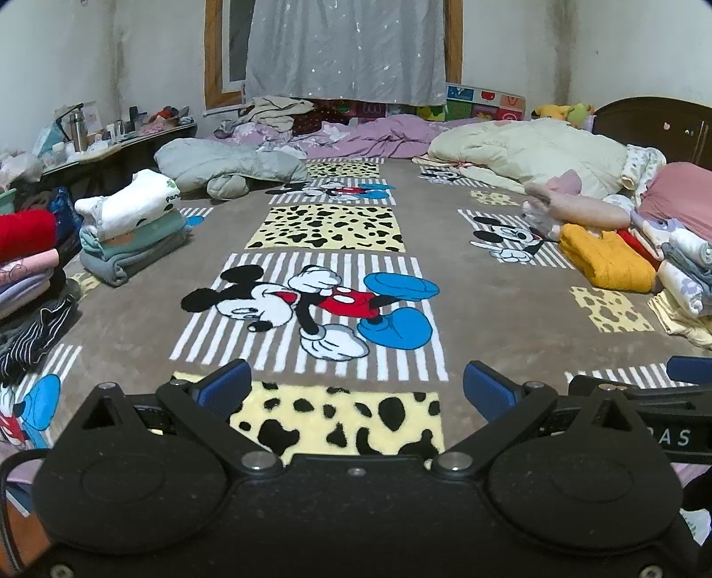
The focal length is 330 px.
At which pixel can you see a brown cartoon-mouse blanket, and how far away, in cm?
(490, 276), 54.1 cm

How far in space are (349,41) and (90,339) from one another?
1.843 metres

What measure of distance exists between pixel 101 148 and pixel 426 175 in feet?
4.454

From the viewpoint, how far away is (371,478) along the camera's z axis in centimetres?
5.6

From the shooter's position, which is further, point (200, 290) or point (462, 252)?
point (462, 252)

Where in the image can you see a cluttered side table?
(103,142)

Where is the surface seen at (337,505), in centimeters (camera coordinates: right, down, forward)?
(-0.4, 3.8, 4.9)

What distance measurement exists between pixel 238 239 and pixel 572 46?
2.218 metres

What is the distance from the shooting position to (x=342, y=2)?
1.337 m

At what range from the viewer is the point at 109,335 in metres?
0.375

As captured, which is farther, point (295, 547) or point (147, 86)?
point (147, 86)

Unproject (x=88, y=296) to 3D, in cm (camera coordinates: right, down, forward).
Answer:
(-48.9, 1.8, 45.4)

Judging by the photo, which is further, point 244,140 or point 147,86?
point 147,86

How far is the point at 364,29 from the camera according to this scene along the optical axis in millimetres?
1427

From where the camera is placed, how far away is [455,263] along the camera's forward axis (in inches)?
22.67

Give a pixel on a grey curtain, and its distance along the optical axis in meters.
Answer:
(347, 49), 1.494 meters

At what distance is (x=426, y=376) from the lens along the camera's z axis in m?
0.353

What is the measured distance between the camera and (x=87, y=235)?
48.4cm

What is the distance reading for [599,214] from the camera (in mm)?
609

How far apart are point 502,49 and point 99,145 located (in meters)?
2.205
